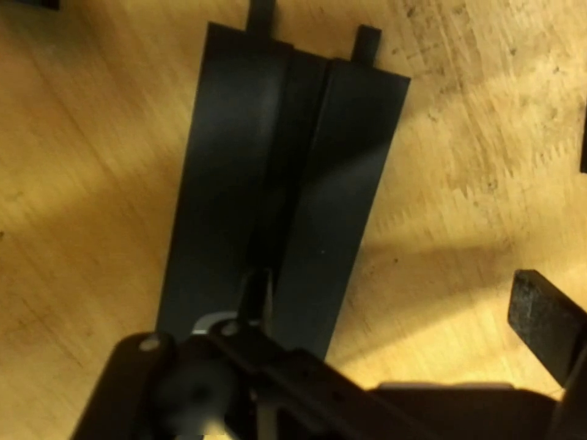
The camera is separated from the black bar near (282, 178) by 157 millimetres.
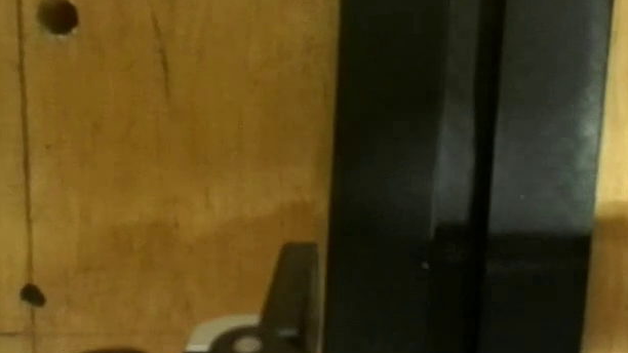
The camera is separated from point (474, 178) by 182 millimetres.
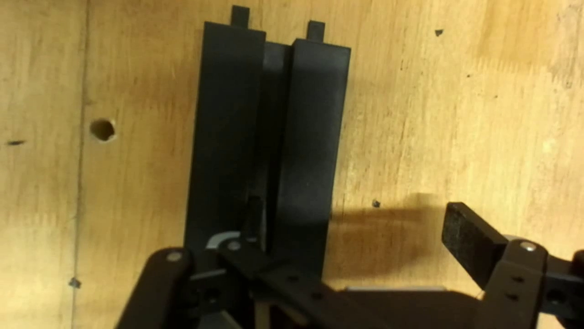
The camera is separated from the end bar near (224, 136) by 145 millimetres.
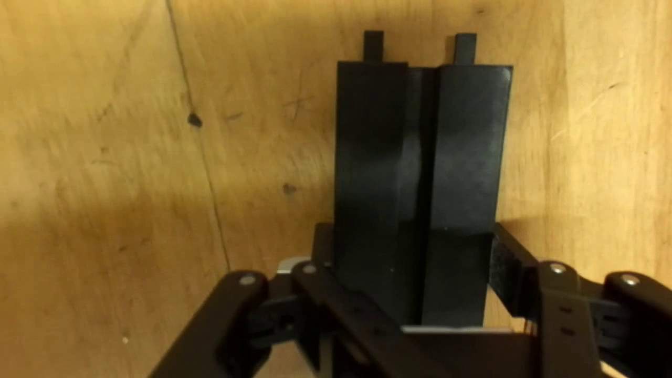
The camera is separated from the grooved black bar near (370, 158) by 142 millimetres.
